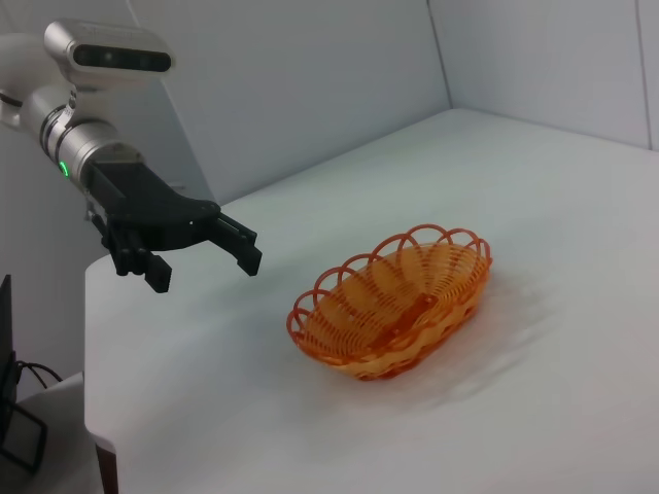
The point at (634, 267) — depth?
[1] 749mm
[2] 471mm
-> [2] 471mm
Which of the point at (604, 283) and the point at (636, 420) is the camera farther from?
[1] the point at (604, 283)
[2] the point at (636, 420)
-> [1] the point at (604, 283)
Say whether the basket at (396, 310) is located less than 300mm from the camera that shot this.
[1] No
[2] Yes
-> [1] No
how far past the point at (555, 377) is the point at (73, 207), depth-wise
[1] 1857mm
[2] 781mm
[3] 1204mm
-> [2] 781mm
